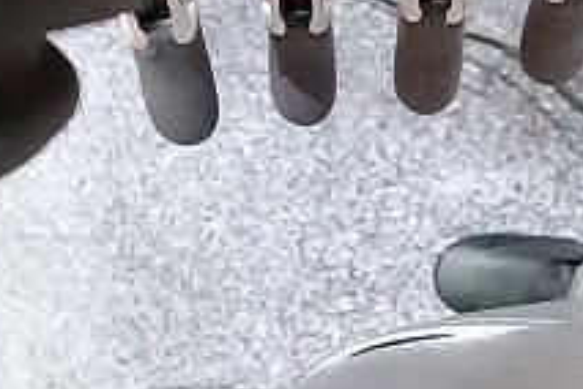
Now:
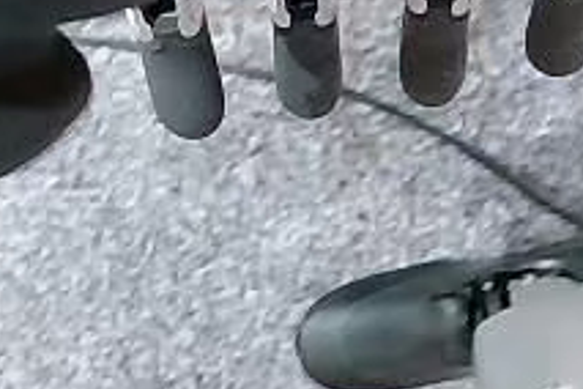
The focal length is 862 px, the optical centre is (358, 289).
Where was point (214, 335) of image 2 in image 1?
[375, 242]
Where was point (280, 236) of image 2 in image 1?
[450, 183]
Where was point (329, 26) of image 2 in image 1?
on the gripper
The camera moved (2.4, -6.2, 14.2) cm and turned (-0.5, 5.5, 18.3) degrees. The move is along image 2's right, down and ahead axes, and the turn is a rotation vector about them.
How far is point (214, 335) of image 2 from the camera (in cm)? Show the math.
Match in image 1: (375, 242)
Lens distortion: small
With the camera's turn undone = (375, 242) rotated by (0.5, -5.5, -18.3) degrees = (277, 245)
Disparity in y = 245 − 335 = -90 px
Pixels from centre = 245 − 289 = -44 px
Depth = (focal length × move down − pixels from centre × move ahead) / disparity = (862 × (-6.2) − (-44) × 14.2) / (-90) = (-5344.4 − (-624.8)) / (-90) = -4719.6 / (-90) = 52.4 cm
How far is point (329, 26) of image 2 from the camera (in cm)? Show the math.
Match in image 1: it moves with the camera, so can't triangulate
Estimated depth ≈ 15.5 cm
